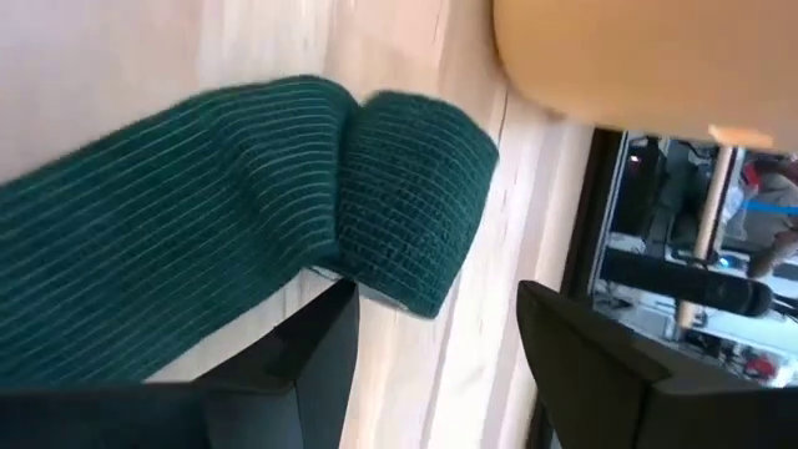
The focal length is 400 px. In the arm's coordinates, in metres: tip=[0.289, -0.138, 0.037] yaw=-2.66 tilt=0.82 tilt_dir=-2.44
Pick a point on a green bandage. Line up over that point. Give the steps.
Green bandage: pixel (412, 198)
Where the gripper would land: (418, 288)
Offset right in the picture ≈ 0.002 m
Offset up in the picture ≈ 0.025 m
Picture right, in the arm's axes = (cos(yaw), sin(yaw)) = (cos(-2.66), sin(-2.66)) = (-0.886, -0.463)
Picture up, in the arm's axes = (-sin(yaw), cos(yaw)) = (0.463, -0.886)
Move = offset right × picture right + offset up × picture up = 0.002 × (-0.886, -0.463) + 0.025 × (0.463, -0.886) = (0.010, -0.023) m
Target = tip + move = (0.289, -0.138) + (0.010, -0.023) = (0.299, -0.161) m
Length of the move = √(0.010² + (-0.023)²) = 0.025 m
Already lined up (within 0.02 m)? 0.025 ≥ 0.02, so no
